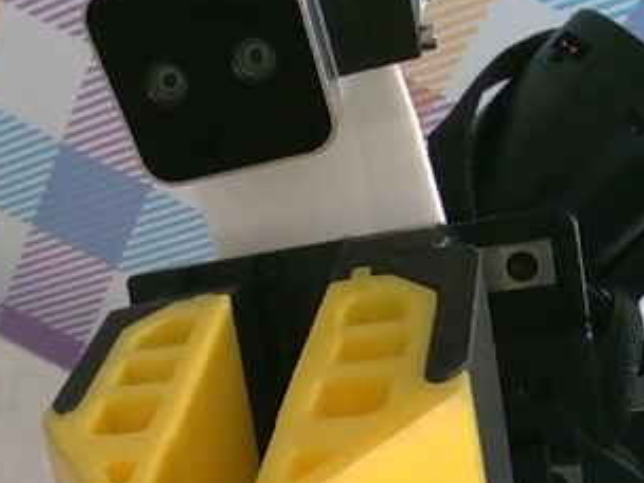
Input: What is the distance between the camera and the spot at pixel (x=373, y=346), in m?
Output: Approximately 0.129 meters
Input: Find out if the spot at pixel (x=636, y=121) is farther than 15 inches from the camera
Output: No
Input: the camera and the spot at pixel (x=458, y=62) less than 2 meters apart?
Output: Yes
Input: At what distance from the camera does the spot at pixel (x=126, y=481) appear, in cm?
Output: Approximately 10.9 centimeters
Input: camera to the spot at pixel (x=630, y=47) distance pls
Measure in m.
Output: Approximately 0.225 meters
